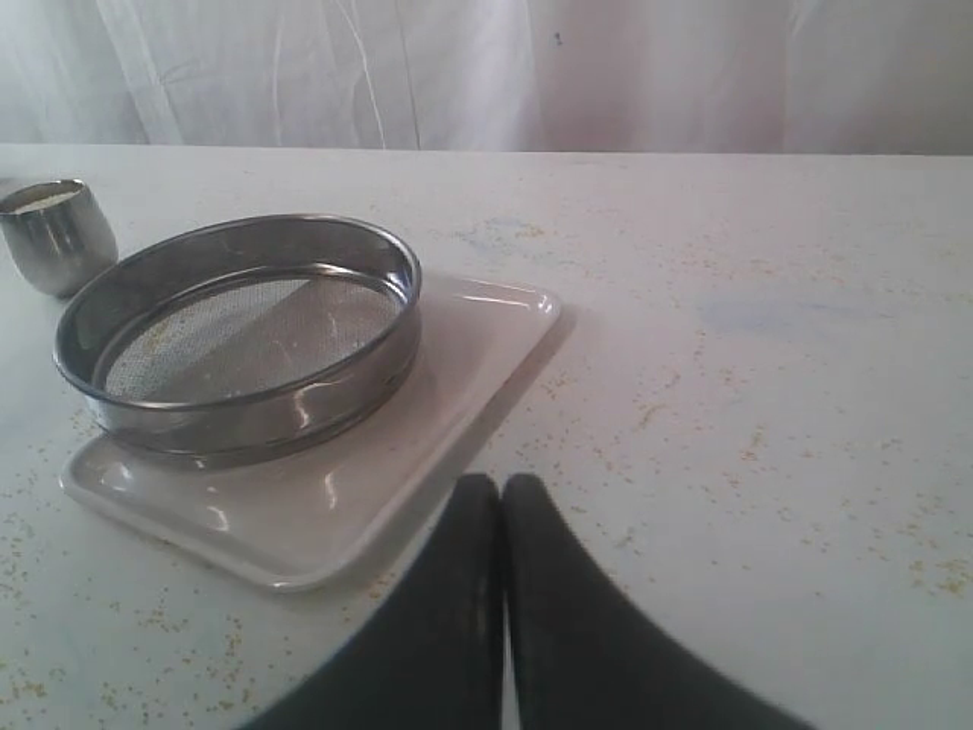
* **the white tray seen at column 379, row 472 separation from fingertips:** 27 centimetres
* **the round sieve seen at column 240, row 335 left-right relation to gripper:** Left
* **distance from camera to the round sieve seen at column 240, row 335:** 50 centimetres
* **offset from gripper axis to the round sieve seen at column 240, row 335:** Left by 16 centimetres and down by 10 centimetres
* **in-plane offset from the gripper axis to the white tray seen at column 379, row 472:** Left by 5 centimetres and down by 12 centimetres
